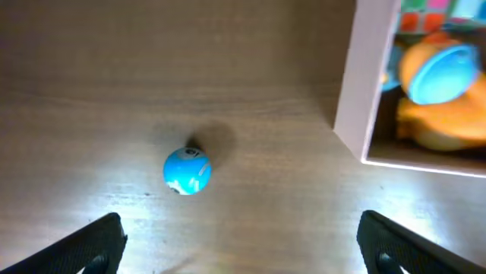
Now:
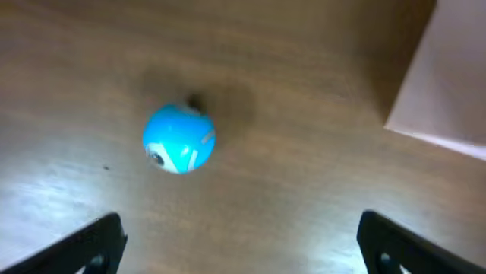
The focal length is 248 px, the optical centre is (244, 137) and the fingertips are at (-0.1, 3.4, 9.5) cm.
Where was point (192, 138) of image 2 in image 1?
[193, 173]
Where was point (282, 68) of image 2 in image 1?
[247, 105]
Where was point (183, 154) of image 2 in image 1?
[190, 185]
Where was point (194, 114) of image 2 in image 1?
[190, 158]
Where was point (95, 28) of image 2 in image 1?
[113, 105]
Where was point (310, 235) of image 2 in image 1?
[296, 216]
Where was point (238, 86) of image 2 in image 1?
[219, 124]
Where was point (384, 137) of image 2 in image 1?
[333, 138]
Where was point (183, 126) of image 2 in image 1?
[185, 167]
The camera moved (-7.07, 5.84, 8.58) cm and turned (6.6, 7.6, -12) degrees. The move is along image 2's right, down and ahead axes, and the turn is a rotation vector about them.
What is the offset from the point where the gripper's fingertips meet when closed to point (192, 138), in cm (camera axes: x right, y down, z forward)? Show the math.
In image 1: (193, 173)
Lens distortion: small
With the camera's turn undone = (193, 173) rotated by (-6.6, -7.6, 12) degrees = (146, 189)
Disparity in y = 189 - 138 = 51 px
Pixels from centre = 189 - 137 = 52 px
Depth = (focal length × move down - pixels from centre × move ahead) / disparity = (248 × 5.84 - 52 × 8.58) / 51 = (1448.32 - 446.16) / 51 = 1002.16 / 51 = 19.7 cm
Right of the camera = (x - centre x) × depth / focal length = (192 - 244) × 19.7 / 248 = -4.1 cm
Down from the camera = (y - centre y) × depth / focal length = (138 - 137) × 19.7 / 248 = 0.1 cm
From the fingertips = (right, down, depth) - fingertips = (-4.1, 0.1, 19.7) - (-0.1, 3.4, 9.5) = (-4.0, -3.3, 10.2) cm
Between the fingers? no
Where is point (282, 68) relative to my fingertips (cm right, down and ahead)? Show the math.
In image 1: (247, 105)
Lens distortion: small
With the camera's turn undone = (247, 105) rotated by (-6.6, -7.6, 12) degrees = (218, 131)
Disparity in x = 218 - 282 = -64 px
Pixels from centre = 218 - 244 = -26 px
Depth = (focal length × move right - pixels from centre × move ahead) / disparity = (248 × (-7.07) - (-26) × 8.58) / (-64) = (-1753.36 - (-223.08)) / (-64) = -1530.28 / (-64) = 23.9 cm
Right of the camera = (x - centre x) × depth / focal length = (282 - 244) × 23.9 / 248 = 3.7 cm
Down from the camera = (y - centre y) × depth / focal length = (68 - 137) × 23.9 / 248 = -6.6 cm
From the fingertips = (right, down, depth) - fingertips = (3.7, -6.6, 23.9) - (-0.1, 3.4, 9.5) = (3.8, -10.0, 14.4) cm
Between the fingers? no
